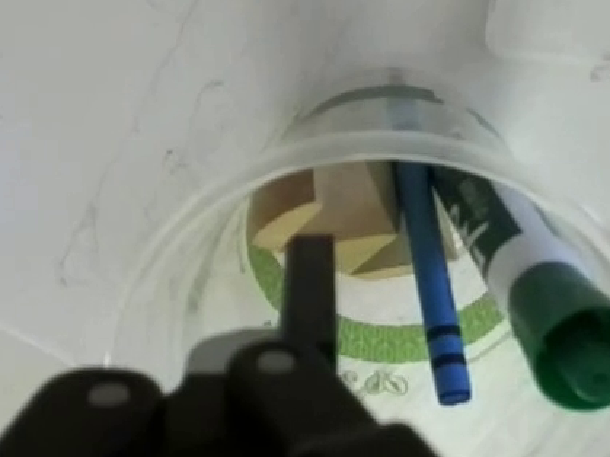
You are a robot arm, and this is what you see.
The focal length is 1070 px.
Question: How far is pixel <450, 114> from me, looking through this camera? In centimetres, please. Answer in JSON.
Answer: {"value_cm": 26.5}

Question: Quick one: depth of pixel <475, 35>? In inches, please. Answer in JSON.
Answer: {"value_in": 10.6}

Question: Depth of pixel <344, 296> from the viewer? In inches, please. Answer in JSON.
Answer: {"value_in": 11.5}

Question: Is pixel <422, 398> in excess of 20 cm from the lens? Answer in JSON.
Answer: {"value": true}

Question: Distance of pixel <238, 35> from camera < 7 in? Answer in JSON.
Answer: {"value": false}

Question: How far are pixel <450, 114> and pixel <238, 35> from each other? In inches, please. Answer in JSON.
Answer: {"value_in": 2.3}

